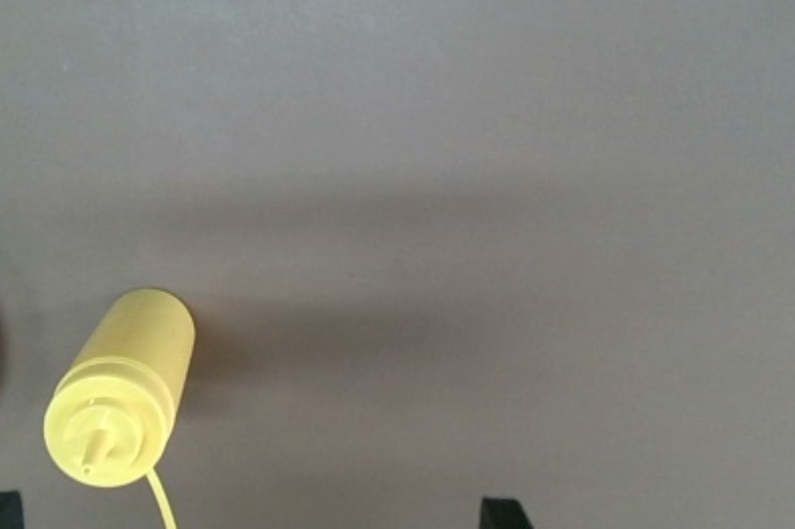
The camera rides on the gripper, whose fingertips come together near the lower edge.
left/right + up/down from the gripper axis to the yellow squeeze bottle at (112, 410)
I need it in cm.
left: 8.5 cm and down: 5.3 cm

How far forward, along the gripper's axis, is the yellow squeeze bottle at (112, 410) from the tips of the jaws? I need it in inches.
8.4 in

